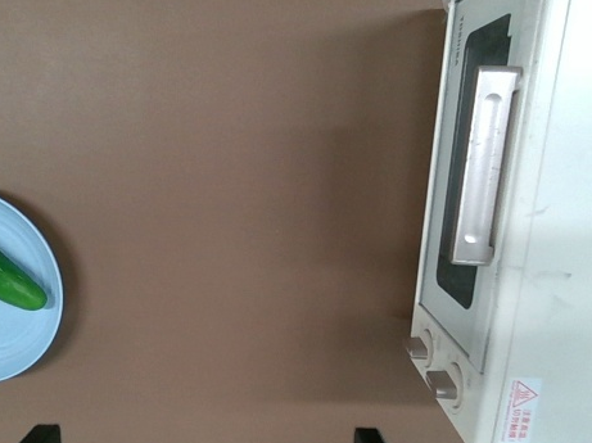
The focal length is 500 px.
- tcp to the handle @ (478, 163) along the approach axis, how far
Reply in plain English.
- Roughly 19.7 cm ahead of the tips.
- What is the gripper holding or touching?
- Nothing.
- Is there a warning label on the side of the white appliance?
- Yes, there is a label with a red warning triangle on its side.
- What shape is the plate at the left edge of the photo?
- The plate looks round.
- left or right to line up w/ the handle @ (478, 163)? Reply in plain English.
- For the handle @ (478, 163), it's right.
